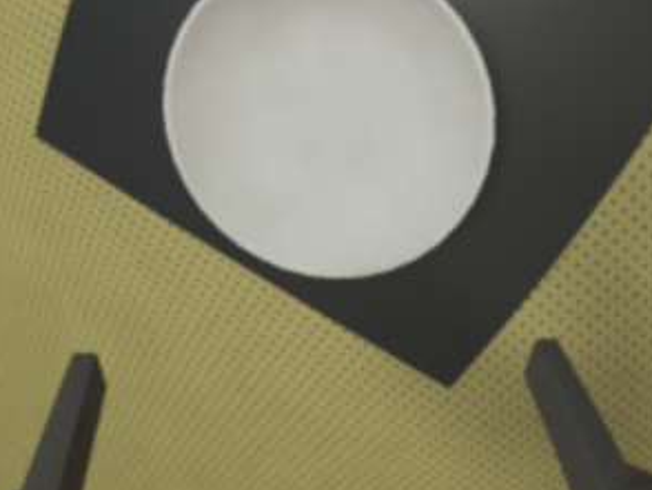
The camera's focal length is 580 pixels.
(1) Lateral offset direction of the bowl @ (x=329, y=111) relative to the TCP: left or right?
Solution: Right.
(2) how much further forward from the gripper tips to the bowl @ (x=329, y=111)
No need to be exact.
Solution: Roughly 22 cm.
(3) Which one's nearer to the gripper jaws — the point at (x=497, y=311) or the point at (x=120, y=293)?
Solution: The point at (x=497, y=311).
